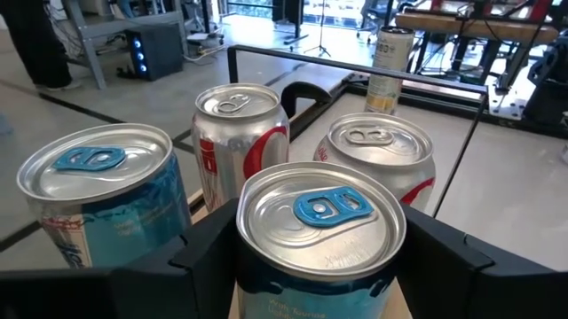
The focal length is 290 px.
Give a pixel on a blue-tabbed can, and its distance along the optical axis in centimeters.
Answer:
(320, 239), 8.0 centimeters

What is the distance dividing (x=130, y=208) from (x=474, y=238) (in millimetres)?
111

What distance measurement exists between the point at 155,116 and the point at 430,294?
248.5 cm

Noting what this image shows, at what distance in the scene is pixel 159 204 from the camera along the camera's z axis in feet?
0.381

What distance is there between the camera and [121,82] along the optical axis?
9.387ft

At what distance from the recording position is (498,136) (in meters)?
0.499

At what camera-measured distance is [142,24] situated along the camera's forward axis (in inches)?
107.11

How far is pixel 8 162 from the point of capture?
5.741 feet

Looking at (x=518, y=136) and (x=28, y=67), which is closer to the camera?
(x=518, y=136)

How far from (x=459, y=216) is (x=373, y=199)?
308mm

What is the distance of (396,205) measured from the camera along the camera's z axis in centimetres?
9.0

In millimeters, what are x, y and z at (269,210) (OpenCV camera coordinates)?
(-5, 15, 88)

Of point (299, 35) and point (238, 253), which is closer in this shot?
point (238, 253)

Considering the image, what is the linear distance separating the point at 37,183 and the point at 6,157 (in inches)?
93.62

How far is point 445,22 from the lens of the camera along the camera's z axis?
165.9cm

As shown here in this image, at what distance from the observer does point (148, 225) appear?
0.374 feet

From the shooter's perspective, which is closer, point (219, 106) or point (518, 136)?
point (219, 106)

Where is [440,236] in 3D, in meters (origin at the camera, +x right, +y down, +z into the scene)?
(0.040, 0.019, 0.074)
